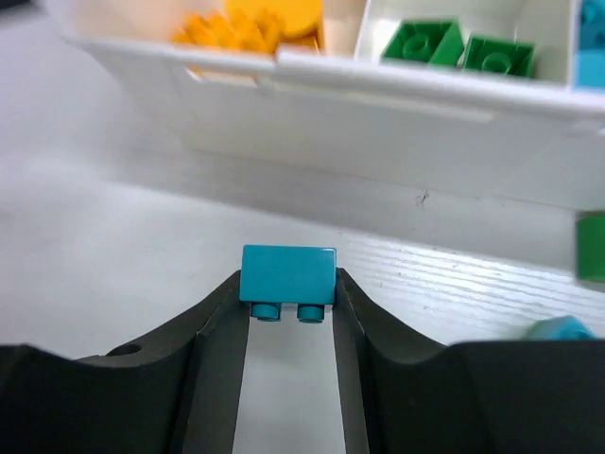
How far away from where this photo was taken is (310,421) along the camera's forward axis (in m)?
0.18

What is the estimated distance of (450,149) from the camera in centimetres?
16.2

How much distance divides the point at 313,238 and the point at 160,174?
0.10 m

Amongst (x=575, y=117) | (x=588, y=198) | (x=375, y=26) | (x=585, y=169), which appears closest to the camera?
(x=575, y=117)

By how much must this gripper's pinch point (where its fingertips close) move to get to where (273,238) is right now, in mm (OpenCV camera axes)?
(-12, -14, 61)

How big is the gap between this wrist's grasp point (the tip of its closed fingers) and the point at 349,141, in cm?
7.2

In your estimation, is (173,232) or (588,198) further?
(173,232)

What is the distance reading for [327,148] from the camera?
0.622 feet

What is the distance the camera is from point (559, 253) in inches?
7.55

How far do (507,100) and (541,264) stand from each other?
0.11m

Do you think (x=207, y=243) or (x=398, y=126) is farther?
(x=207, y=243)

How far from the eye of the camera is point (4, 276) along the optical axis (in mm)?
220

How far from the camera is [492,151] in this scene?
0.15 metres

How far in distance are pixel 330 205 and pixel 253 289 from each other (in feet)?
0.33

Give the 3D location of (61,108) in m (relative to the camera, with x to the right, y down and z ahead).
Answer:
(-0.168, -0.084, 0.255)

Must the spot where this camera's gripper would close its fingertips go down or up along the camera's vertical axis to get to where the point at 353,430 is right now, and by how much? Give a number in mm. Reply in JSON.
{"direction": "down", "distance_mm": 26}

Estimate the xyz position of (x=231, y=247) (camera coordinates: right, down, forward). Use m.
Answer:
(-0.041, 0.010, 0.211)

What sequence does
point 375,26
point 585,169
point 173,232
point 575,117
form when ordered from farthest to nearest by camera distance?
1. point 375,26
2. point 173,232
3. point 585,169
4. point 575,117

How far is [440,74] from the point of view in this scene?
0.403ft

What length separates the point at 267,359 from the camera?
0.624ft

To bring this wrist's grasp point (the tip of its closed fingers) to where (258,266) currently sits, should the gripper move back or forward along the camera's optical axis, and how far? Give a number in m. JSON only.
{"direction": "back", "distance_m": 0.024}

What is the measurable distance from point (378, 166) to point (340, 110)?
0.05 m

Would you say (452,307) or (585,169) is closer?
(585,169)

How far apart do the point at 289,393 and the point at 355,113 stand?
0.14 meters

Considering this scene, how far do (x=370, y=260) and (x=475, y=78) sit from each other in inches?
4.15

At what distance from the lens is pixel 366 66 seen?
126mm

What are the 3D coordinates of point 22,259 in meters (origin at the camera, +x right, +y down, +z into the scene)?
(-0.170, 0.018, 0.222)
